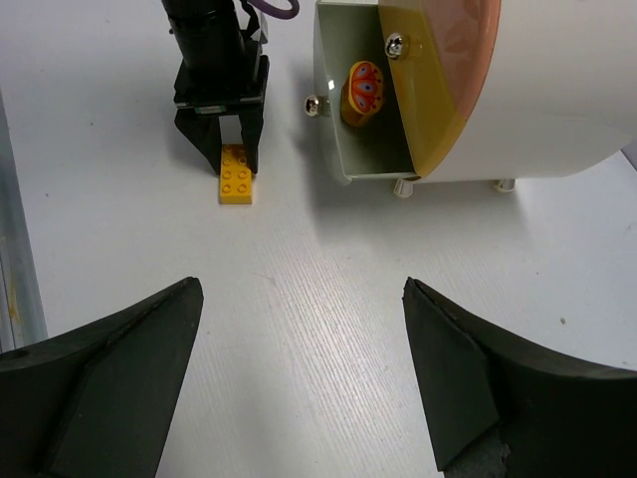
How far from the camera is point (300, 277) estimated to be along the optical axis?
0.397m

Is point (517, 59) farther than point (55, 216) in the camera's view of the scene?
No

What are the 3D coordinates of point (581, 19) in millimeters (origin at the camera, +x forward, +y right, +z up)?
(242, 165, 141)

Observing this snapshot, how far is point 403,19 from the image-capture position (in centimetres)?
34.3

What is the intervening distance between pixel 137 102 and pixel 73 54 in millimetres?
109

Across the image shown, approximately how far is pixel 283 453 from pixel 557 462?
12.60 inches

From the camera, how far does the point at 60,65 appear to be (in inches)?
18.14

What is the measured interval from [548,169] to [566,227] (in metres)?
0.145

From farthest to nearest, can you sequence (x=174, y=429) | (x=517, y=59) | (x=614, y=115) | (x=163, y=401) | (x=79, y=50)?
1. (x=79, y=50)
2. (x=174, y=429)
3. (x=614, y=115)
4. (x=517, y=59)
5. (x=163, y=401)

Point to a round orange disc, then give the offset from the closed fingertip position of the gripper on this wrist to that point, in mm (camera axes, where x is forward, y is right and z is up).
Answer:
(360, 92), offset (269, 51, 181)

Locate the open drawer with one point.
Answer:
(344,150)

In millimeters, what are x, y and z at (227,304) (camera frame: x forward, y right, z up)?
(379, -89, -58)

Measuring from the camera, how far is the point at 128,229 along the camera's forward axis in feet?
1.299

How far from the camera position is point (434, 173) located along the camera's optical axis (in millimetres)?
337

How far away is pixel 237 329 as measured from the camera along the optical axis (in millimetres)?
371

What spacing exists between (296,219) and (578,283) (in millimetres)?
323

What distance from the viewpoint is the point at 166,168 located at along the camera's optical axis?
1.399 feet

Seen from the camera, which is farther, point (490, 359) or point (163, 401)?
point (163, 401)

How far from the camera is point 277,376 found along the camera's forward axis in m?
0.360
